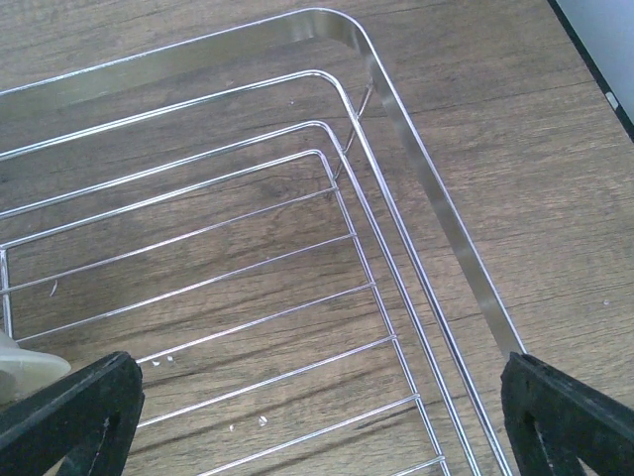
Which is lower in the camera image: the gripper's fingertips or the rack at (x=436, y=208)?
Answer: The gripper's fingertips
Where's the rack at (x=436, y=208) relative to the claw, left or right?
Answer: Right
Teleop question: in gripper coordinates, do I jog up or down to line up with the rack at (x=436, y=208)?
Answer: Up
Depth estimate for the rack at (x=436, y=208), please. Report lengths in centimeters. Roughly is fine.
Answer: 14 cm
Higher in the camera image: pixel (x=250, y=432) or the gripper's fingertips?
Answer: The gripper's fingertips
